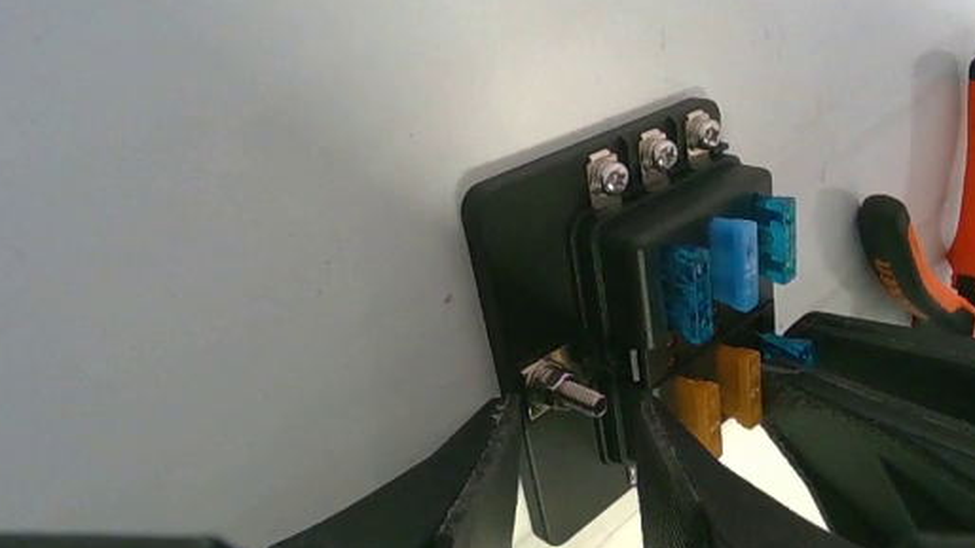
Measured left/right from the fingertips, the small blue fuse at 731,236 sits 1.5 inches to the right.
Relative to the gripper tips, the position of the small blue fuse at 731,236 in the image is higher.
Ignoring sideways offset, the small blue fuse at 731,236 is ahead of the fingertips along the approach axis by 1.0 inches.
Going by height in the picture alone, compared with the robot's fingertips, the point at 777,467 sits lower.
